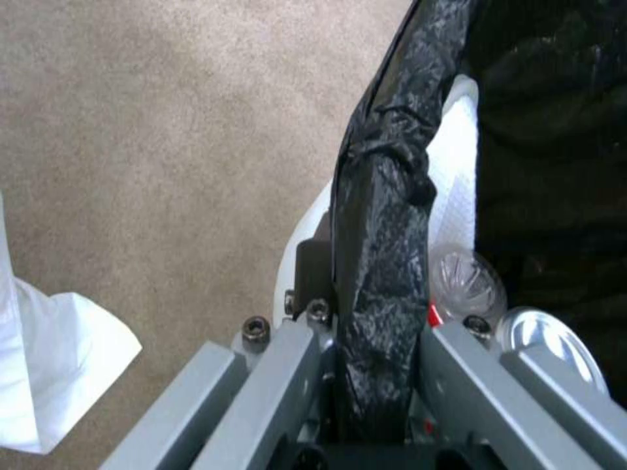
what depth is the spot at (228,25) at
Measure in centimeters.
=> about 65.6 cm
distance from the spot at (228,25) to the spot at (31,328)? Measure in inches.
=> about 20.6 in
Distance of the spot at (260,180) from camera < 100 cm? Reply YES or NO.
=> YES
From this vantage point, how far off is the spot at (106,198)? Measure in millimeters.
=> about 443 mm
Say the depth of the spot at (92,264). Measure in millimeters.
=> about 411 mm
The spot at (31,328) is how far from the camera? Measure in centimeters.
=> about 34.2 cm
